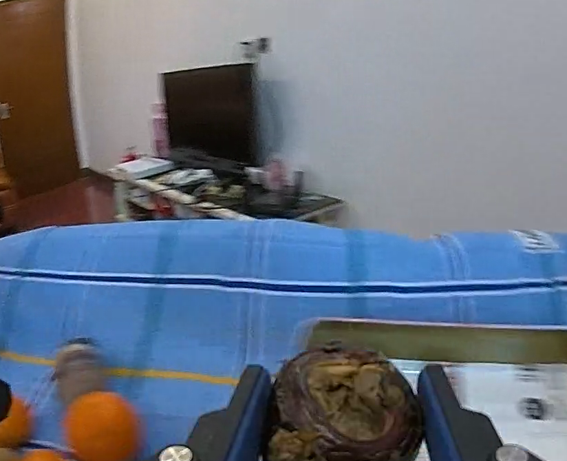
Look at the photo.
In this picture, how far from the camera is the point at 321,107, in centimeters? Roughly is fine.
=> 160
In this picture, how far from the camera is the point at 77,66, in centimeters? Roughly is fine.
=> 380
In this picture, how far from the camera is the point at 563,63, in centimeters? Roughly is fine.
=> 89
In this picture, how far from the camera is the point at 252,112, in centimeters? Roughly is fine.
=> 168
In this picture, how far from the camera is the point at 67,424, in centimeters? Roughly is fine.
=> 19
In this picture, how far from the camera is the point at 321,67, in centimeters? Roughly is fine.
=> 154
